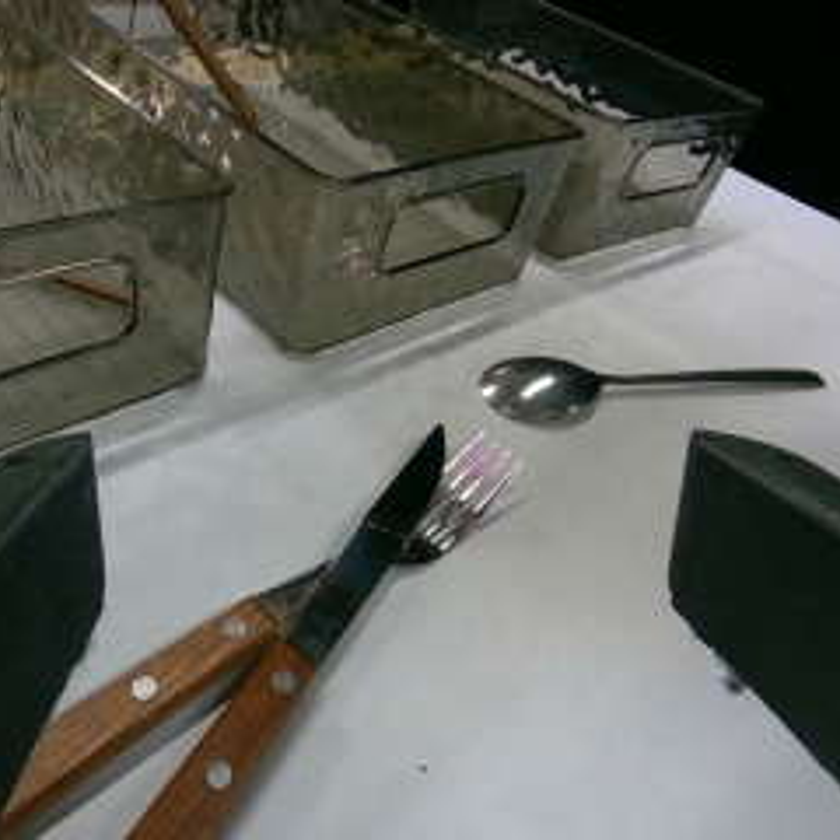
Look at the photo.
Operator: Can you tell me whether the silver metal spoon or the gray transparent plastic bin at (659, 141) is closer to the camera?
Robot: The silver metal spoon
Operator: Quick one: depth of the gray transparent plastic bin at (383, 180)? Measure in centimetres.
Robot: Around 25.9 cm
